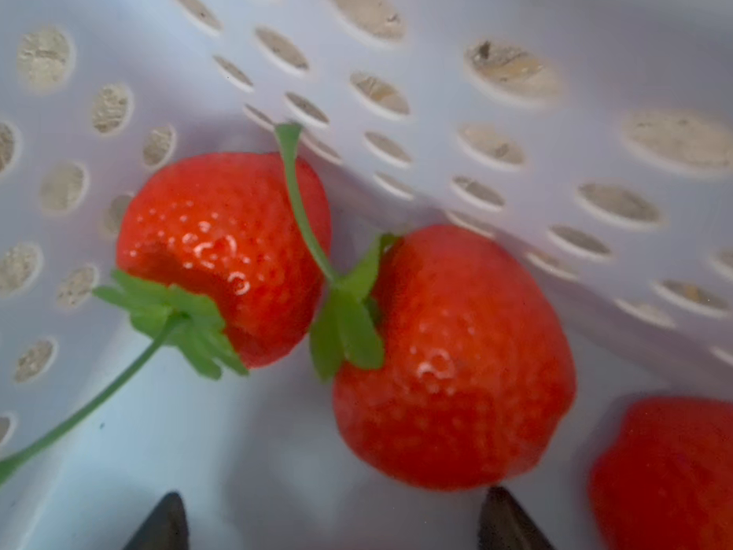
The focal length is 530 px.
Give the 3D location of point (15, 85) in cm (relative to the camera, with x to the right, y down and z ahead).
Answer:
(-4.9, -2.5, 6.9)

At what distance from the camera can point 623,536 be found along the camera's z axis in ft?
0.28

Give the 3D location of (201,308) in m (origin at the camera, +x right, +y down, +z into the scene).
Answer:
(-0.025, 0.004, 0.080)

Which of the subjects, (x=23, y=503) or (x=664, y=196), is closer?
(x=664, y=196)

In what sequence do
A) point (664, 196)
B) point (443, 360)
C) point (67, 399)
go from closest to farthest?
point (664, 196) → point (443, 360) → point (67, 399)

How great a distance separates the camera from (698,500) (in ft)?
0.25

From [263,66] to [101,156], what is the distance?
0.03m

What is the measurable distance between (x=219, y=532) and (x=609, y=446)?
0.07 m

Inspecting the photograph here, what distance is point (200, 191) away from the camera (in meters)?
0.08

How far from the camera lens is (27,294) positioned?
8.6 cm

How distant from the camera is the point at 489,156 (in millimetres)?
65

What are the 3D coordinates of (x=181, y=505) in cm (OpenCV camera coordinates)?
(-3.4, 3.8, 9.8)

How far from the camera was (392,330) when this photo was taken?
3.19 inches

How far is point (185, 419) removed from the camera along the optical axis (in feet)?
0.36

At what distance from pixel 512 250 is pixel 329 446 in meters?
0.05

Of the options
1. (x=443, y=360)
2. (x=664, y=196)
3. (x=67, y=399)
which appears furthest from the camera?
(x=67, y=399)

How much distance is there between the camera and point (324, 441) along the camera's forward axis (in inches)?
4.18

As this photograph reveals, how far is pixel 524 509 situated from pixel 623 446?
0.061ft

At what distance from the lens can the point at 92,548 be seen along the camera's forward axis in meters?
0.11

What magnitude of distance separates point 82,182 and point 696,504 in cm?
10.2

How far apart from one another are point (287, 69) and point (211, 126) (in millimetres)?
35

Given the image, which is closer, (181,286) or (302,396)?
(181,286)

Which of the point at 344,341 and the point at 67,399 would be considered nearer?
the point at 344,341
